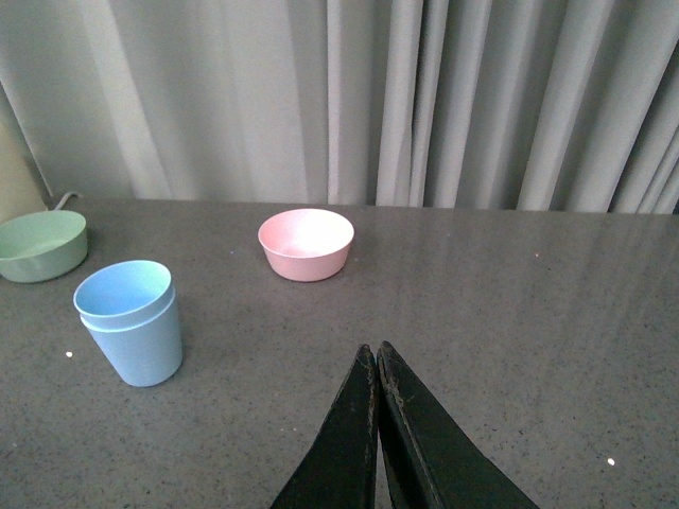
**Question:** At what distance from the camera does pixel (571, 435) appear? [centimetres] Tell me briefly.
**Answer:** Maybe 34.5 cm.

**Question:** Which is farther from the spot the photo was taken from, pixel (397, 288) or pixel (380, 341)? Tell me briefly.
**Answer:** Pixel (397, 288) is the more distant one.

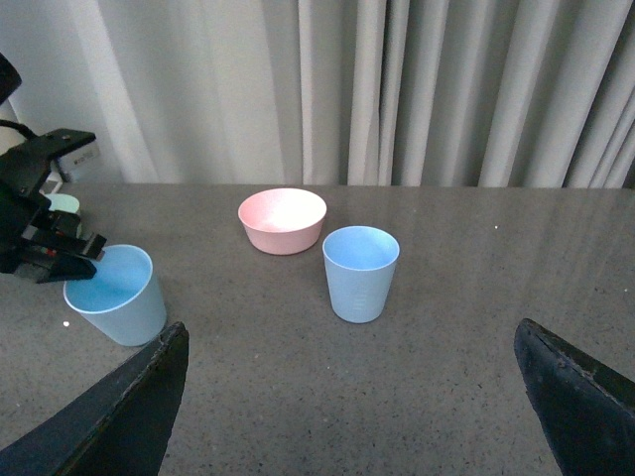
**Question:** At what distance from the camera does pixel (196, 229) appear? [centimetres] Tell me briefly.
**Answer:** Maybe 58.5 cm.

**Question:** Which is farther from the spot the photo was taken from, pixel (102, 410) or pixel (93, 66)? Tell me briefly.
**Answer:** Pixel (93, 66) is the more distant one.

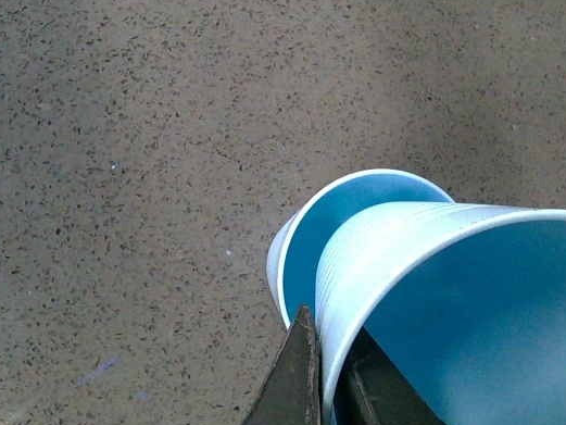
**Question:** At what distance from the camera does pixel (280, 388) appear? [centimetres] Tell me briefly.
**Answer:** Maybe 7.1 cm.

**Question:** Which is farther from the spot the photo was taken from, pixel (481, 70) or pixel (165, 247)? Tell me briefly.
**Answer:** Pixel (481, 70) is the more distant one.

